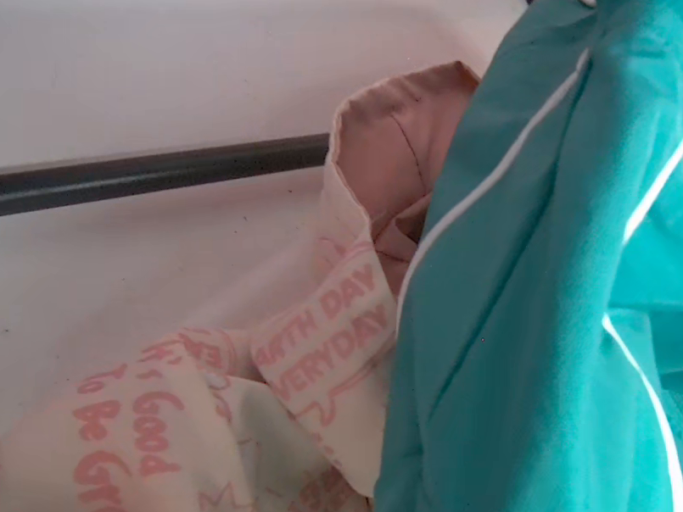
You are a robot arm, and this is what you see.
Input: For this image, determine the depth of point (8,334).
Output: 32.7 cm
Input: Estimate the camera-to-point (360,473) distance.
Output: 20.3 cm
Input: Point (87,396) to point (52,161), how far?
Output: 21.5 cm
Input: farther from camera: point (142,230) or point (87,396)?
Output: point (142,230)
